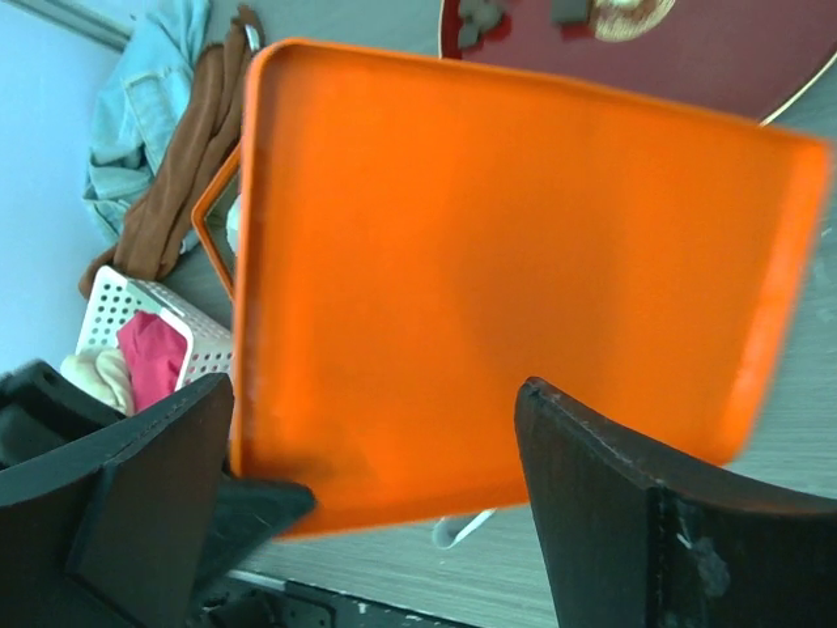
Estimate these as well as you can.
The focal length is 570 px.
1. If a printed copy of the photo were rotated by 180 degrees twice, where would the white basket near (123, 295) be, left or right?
Left.
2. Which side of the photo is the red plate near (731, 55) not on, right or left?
Left.
